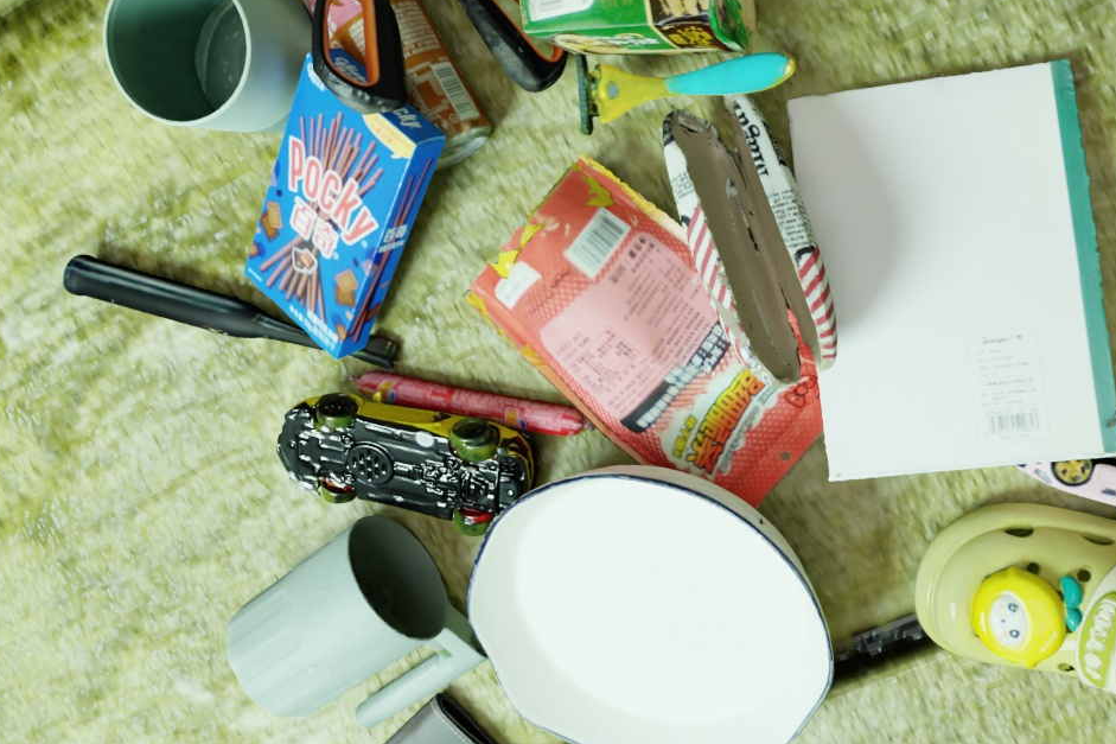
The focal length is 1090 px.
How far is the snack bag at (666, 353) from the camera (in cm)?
60.7
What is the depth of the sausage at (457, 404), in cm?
65.2
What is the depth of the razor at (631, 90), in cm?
55.4
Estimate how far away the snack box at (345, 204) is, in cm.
60.9
